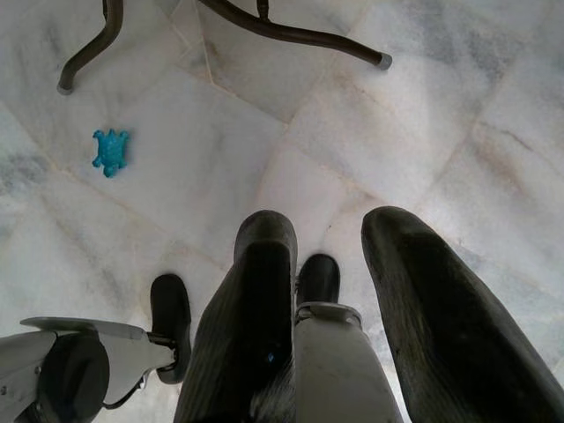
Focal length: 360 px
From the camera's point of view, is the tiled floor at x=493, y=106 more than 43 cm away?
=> yep
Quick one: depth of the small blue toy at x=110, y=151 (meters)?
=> 0.663 m
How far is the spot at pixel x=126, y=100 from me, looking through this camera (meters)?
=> 0.688 m
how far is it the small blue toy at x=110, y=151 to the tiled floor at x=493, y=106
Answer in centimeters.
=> 69.8 cm
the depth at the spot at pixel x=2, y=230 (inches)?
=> 27.8 in
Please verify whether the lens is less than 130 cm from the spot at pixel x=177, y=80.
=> yep
